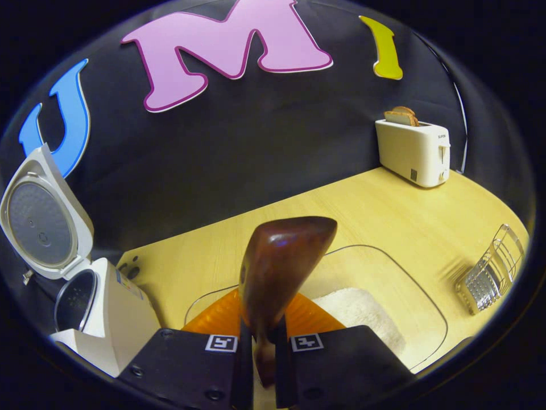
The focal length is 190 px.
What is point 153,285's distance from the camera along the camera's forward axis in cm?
31.6

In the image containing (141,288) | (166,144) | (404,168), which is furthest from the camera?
(404,168)

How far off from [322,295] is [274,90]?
1.286 ft

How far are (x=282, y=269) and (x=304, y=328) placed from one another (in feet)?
0.18

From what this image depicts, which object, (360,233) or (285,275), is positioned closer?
(285,275)

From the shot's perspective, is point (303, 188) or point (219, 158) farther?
point (303, 188)

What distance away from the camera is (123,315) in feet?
0.39

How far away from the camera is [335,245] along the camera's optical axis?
309 mm

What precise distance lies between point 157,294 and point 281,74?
556 millimetres

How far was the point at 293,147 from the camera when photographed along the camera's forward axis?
376mm

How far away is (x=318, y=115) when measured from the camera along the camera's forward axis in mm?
338

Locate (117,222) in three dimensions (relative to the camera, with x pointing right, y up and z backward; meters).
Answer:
(-0.405, -0.048, -0.349)

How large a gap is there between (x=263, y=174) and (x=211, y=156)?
12.5 cm

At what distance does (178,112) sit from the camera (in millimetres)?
245

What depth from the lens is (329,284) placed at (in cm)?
24.2

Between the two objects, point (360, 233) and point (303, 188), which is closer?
point (360, 233)

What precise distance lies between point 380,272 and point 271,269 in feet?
0.82

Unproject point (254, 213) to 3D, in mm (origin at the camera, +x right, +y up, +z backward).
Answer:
(-47, -25, -464)

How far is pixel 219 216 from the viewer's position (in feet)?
1.49

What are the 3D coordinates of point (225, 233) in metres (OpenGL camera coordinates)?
(-0.114, -0.079, -0.424)

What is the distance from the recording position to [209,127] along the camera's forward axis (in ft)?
0.95

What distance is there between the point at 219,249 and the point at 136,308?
236 millimetres

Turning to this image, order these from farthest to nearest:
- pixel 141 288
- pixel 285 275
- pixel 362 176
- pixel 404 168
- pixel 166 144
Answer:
pixel 362 176 → pixel 404 168 → pixel 141 288 → pixel 166 144 → pixel 285 275
